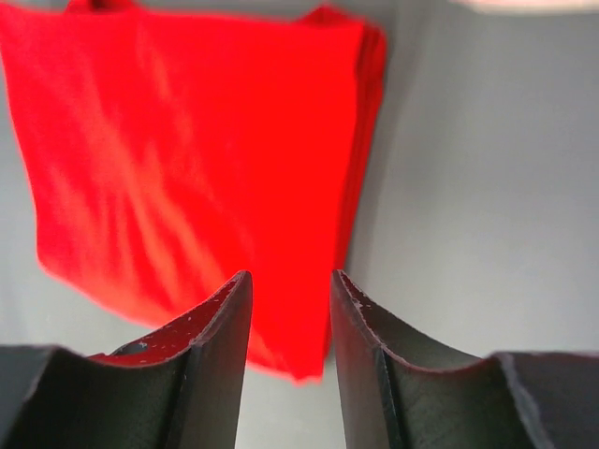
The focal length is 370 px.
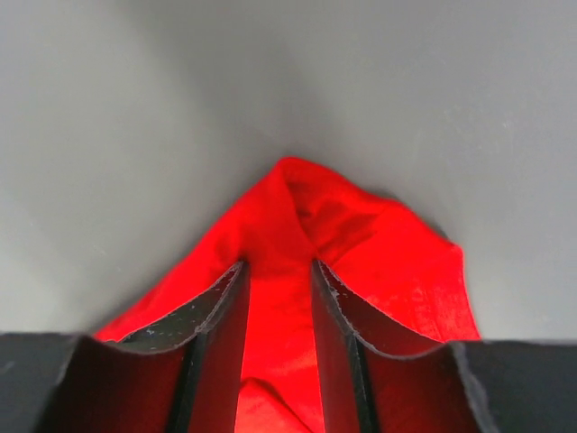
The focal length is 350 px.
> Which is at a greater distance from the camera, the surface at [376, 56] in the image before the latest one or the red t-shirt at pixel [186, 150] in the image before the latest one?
red t-shirt at pixel [186, 150] in the image before the latest one
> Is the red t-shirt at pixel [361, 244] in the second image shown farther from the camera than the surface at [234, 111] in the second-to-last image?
No
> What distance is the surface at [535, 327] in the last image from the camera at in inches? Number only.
5.9
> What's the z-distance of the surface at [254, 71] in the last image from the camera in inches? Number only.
4.9
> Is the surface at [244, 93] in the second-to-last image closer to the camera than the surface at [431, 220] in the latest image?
No
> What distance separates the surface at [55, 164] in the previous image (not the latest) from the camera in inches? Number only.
10.2
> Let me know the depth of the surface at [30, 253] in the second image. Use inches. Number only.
6.8
